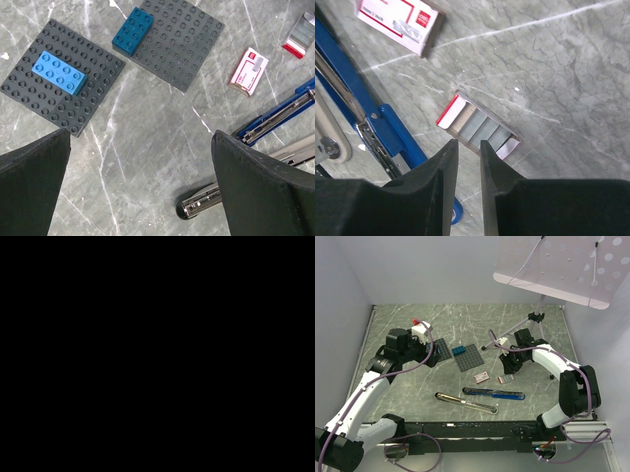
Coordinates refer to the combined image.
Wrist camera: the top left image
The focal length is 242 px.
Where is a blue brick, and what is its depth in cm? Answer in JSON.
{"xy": [58, 71], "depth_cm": 31.9}
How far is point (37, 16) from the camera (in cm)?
36.0
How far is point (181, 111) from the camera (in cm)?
36.0
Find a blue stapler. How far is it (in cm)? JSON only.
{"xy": [305, 101], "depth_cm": 35.6}
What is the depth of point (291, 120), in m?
0.376
